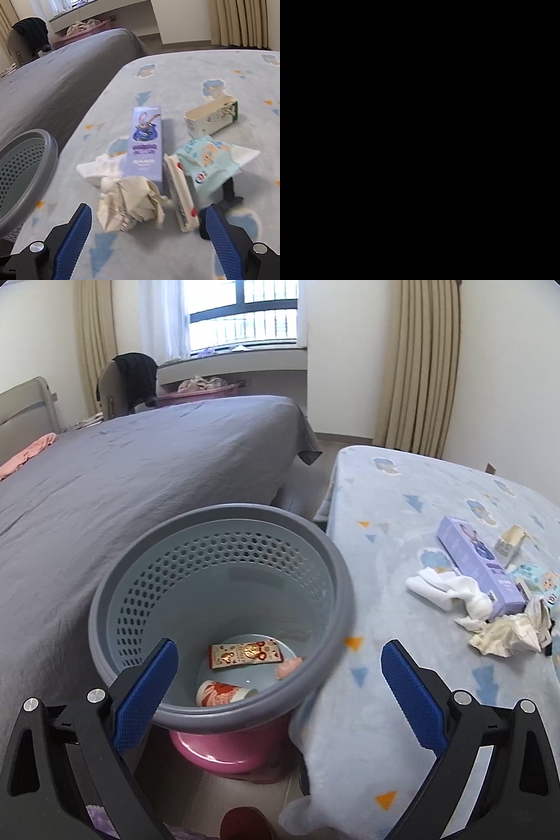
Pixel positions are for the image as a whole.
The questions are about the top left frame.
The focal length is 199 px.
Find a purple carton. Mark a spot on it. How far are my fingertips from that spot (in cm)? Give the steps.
Where the fingertips would meet: pixel (150, 216), depth ≈ 12.9 cm
Purple carton: pixel (144, 145), depth ≈ 25.3 cm
Ahead = object depth − fingertip depth = 25.3 − 12.9 = 12.4 cm
Right of the fingertips ≈ -0.7 cm
Down from the fingertips ≈ -5.7 cm
Straight-line distance = √(ahead² + right² + down²) = √(12.4² + (-0.7)² + (-5.7)²) = 13.7 cm
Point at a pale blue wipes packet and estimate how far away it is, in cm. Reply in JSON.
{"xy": [212, 160], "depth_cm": 19.0}
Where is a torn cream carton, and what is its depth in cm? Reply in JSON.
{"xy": [212, 117], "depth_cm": 26.4}
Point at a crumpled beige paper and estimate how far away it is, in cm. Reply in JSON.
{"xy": [129, 204], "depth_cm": 16.9}
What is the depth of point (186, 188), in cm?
20.9
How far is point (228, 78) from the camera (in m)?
0.380
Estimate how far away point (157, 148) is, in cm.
24.7
